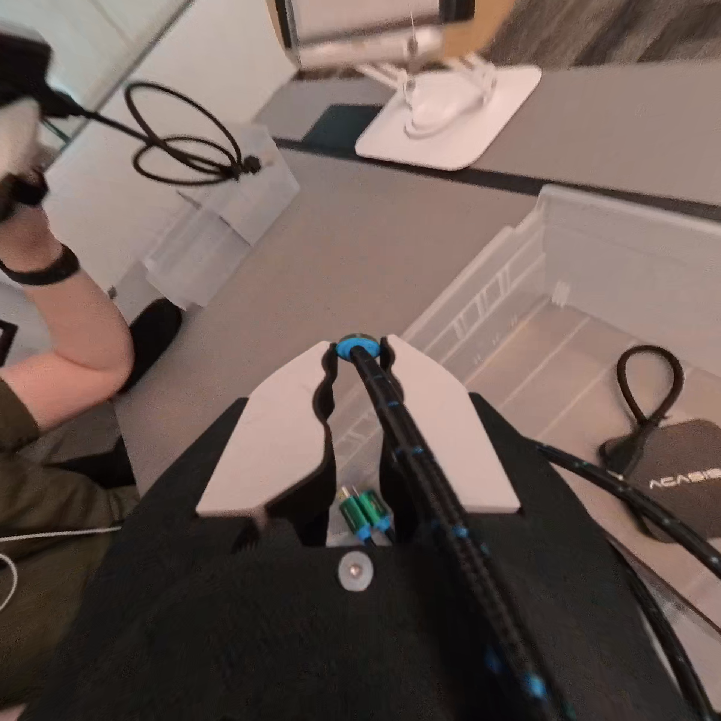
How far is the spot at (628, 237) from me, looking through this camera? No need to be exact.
I'd estimate 0.18 m.
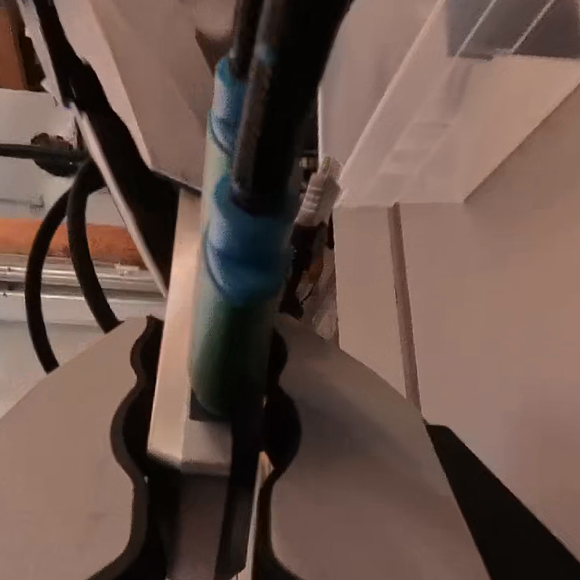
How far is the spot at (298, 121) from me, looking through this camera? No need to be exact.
I'd estimate 0.06 m.
